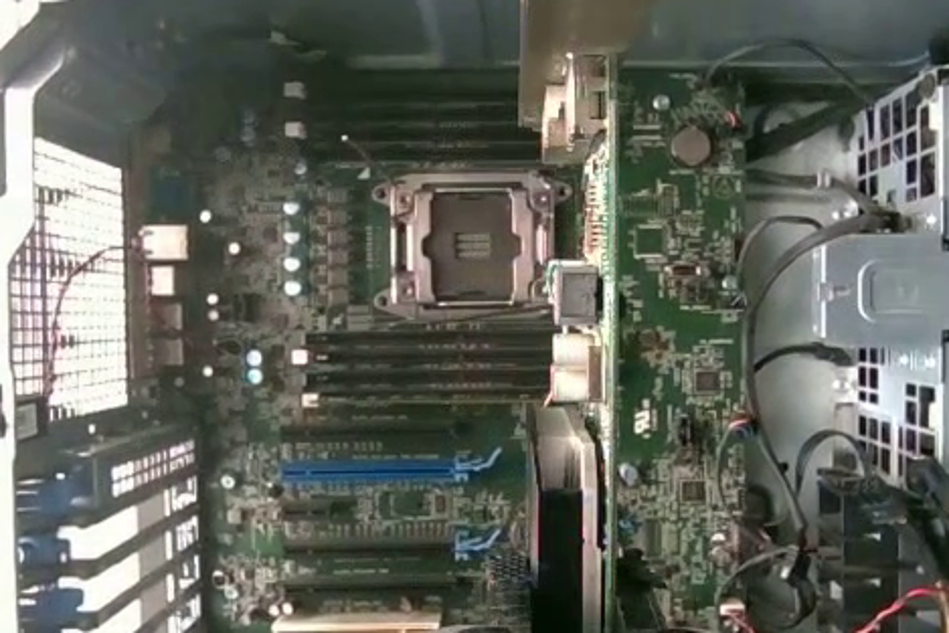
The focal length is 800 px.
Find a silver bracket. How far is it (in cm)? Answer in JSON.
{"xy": [889, 290], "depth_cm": 34.0}
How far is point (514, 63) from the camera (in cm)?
40.9
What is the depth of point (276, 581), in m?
0.418
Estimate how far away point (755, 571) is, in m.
0.422
